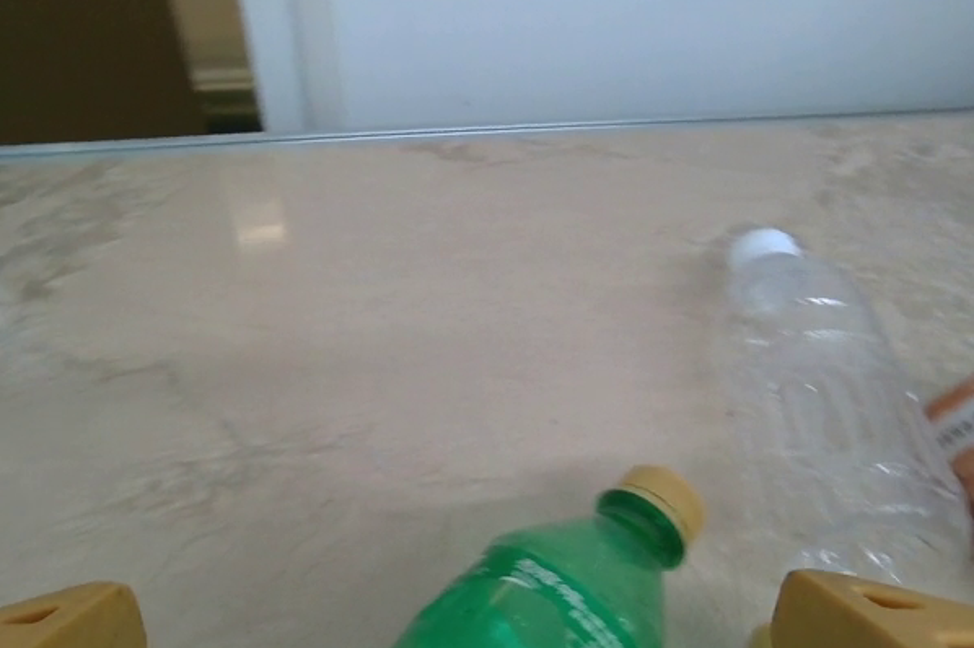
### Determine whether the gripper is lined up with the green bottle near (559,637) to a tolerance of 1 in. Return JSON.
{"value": false}

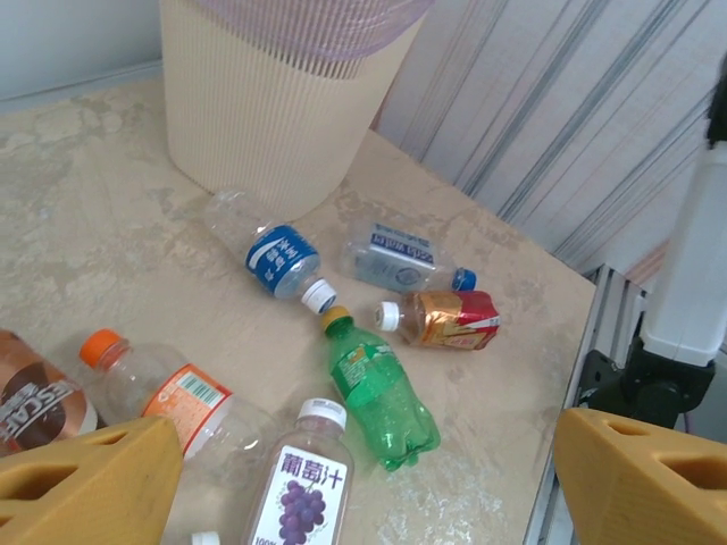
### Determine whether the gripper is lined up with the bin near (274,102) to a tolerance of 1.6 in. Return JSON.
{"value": false}

